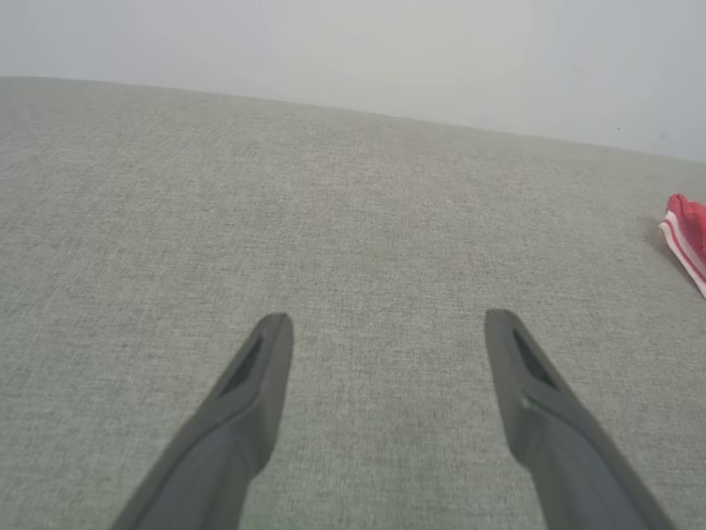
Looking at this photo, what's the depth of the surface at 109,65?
I'd say 56.5 centimetres.

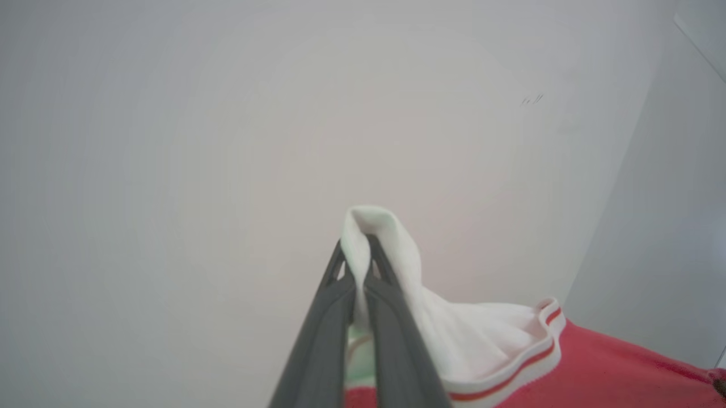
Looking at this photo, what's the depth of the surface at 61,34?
I'd say 25.3 centimetres.

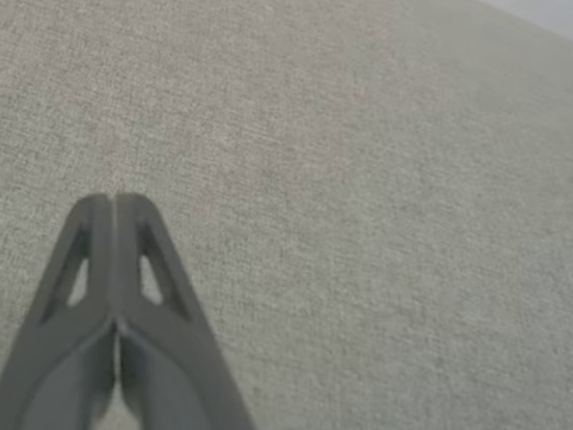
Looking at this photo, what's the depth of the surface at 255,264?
I'd say 22.2 centimetres.

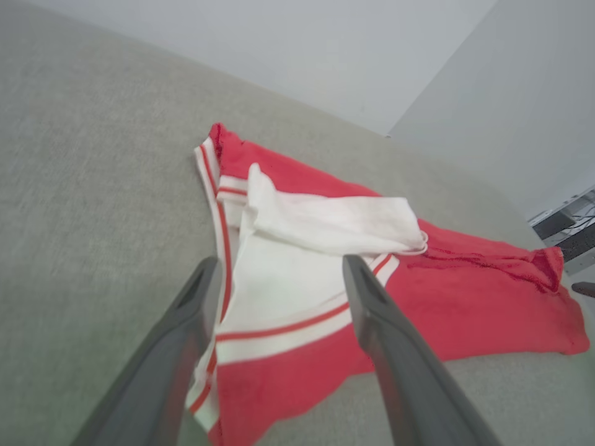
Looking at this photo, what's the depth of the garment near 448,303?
I'd say 24.7 centimetres.

